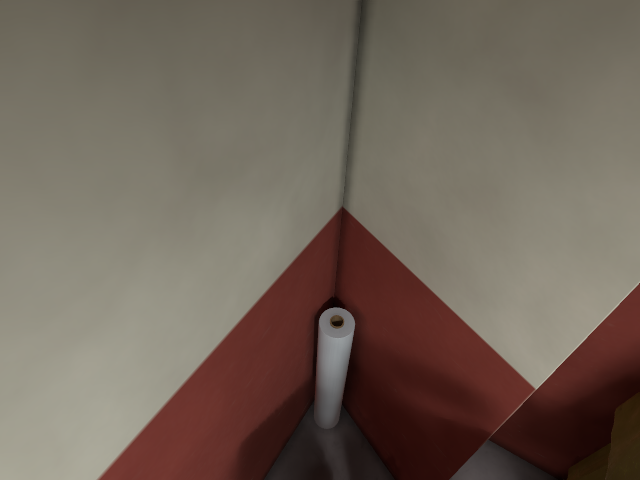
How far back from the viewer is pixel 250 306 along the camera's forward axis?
3.739 feet

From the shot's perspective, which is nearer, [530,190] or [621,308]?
[530,190]

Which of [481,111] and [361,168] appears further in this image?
[361,168]

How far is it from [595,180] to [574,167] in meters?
0.041

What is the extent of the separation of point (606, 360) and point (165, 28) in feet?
5.829

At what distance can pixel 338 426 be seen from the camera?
2.324 m

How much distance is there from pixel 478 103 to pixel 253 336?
89.1cm

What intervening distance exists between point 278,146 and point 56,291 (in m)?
0.537

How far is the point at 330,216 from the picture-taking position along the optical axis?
1.406 metres

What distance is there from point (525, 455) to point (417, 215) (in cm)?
184.6

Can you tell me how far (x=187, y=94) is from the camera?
2.081 feet

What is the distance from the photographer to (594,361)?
60.96 inches

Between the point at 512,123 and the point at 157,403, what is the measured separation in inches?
38.15

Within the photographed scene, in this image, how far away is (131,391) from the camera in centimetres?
81.8

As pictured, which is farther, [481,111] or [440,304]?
[440,304]

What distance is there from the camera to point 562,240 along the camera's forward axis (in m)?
0.787

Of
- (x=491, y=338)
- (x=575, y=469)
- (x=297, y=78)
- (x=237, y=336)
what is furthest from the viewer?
(x=575, y=469)

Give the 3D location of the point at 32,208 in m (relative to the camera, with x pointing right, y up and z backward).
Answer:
(-0.355, 0.039, -0.495)

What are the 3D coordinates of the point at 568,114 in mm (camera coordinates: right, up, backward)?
(425, 215, -687)

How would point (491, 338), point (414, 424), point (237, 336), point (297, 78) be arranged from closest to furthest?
point (297, 78), point (491, 338), point (237, 336), point (414, 424)

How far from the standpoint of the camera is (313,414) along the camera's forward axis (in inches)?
93.19

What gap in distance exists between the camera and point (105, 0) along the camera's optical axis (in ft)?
1.547

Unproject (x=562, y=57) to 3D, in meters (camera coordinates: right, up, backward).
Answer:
(0.399, 0.300, -0.660)
